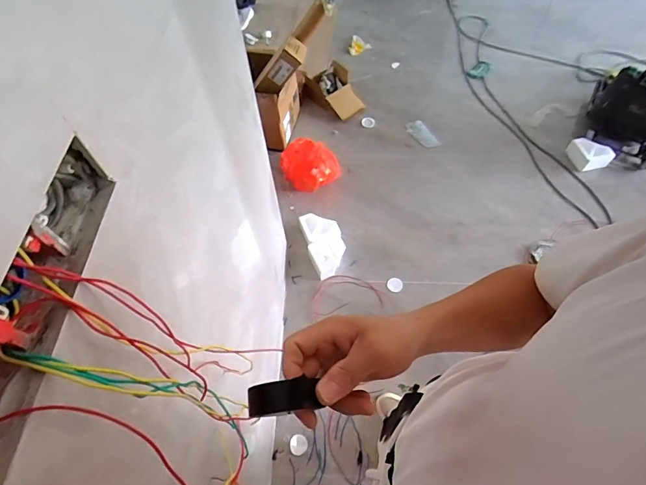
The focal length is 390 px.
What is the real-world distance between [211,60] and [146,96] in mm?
259

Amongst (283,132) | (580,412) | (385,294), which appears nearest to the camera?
(580,412)

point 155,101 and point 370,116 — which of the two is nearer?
point 155,101

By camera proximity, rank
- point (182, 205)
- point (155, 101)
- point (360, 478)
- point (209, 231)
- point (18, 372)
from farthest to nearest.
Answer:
point (360, 478) → point (209, 231) → point (182, 205) → point (155, 101) → point (18, 372)

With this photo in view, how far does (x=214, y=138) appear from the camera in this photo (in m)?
0.68

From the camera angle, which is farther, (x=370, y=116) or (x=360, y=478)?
(x=370, y=116)

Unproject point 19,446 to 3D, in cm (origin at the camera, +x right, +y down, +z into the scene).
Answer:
(-21.8, 14.6, 27.9)

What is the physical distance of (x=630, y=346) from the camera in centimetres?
24.6

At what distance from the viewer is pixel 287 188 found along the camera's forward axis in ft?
6.30

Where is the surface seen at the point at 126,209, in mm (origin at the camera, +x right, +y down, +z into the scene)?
(-209, -36, 414)

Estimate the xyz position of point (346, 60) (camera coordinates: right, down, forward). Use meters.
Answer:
(0.130, -1.024, 2.189)

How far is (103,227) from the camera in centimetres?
37.4

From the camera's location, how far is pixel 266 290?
1.28m

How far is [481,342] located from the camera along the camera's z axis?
1.479 feet

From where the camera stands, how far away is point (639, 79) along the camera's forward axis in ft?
5.67

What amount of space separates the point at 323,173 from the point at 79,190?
142.1 centimetres

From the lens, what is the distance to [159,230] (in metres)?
0.49

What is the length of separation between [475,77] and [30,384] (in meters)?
2.61

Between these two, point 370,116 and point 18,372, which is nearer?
point 18,372

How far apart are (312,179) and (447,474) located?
1.65 metres

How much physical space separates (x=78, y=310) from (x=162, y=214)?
19.1 centimetres

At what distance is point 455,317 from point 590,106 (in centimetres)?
231.3

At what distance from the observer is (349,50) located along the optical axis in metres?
2.42
